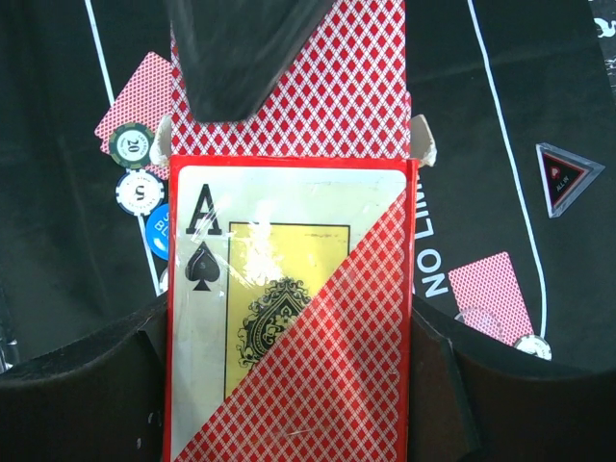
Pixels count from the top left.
**How far away from the viewer does point (325, 183) sit, in metres?**
0.108 m.

**does point (262, 283) sit closer to the lens than point (48, 150) does
True or false?**
True.

**Find the depth of point (349, 218). Measure in metres.**
0.108 m.

**Next, the distance between point (48, 150) and point (309, 358). Measure in metres.**
0.338 m.

